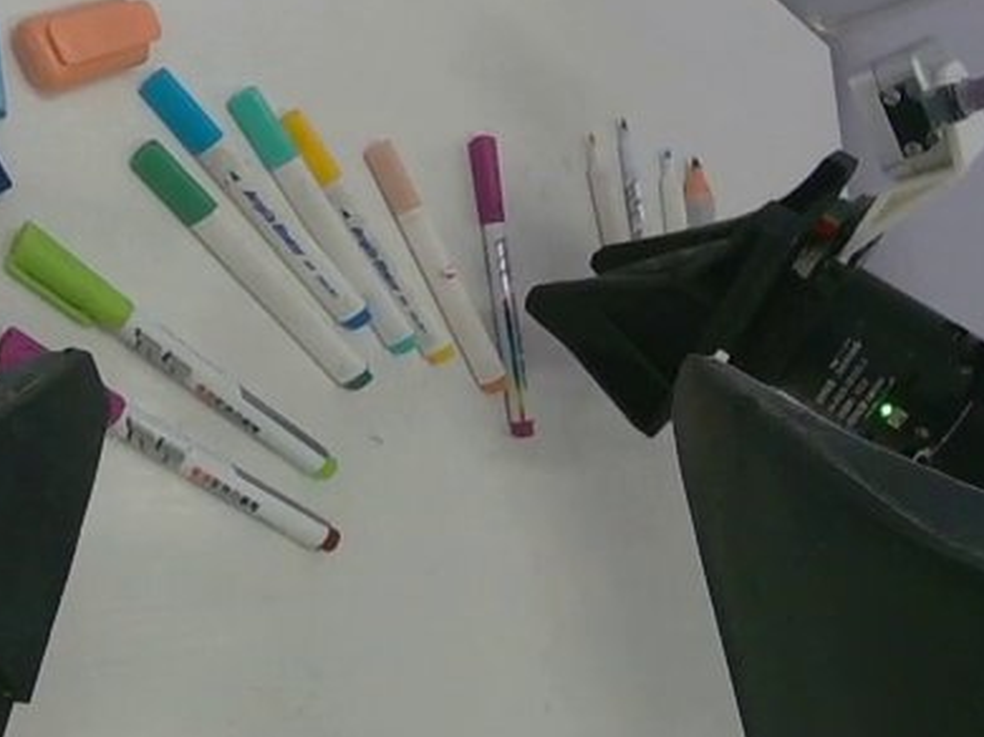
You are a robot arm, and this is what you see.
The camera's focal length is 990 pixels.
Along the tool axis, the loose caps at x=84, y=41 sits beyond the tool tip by 0.161 metres.
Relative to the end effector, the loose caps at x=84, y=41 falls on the left.
